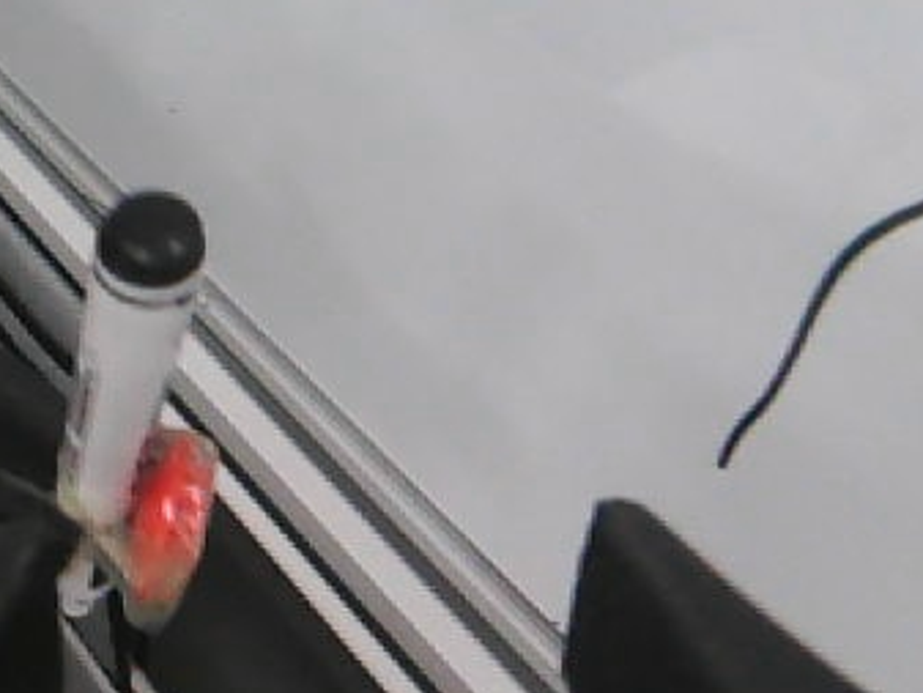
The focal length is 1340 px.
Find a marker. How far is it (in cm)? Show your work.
Pixel: (143, 283)
Endpoints: (78, 350), (172, 371)
Size in pixels = sqrt((172 - 78)**2 + (371 - 350)**2) = 96 px
True size ~ 1.3 cm
Distance = focal length * true size / size in pixels = 1340 * 1.3 / 96 = 18.1 cm
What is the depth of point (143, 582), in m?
0.219
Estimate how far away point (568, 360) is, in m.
0.322
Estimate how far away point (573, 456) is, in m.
0.336
